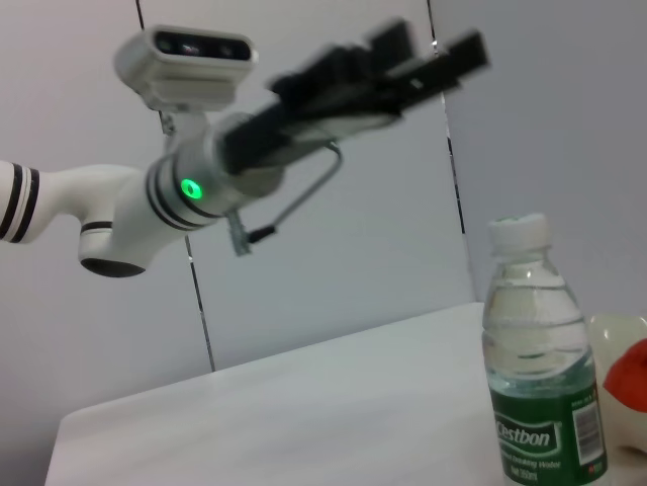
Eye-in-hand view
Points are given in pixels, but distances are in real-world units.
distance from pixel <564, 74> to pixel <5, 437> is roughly 31.0 inches
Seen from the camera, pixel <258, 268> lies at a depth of 33.7 inches.
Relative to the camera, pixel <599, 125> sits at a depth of 25.9 inches.
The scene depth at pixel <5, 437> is 29.7 inches.
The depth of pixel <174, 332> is 32.5 inches.
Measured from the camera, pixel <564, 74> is 27.2 inches away.
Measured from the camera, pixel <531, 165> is 30.4 inches away.
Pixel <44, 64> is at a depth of 29.5 inches.
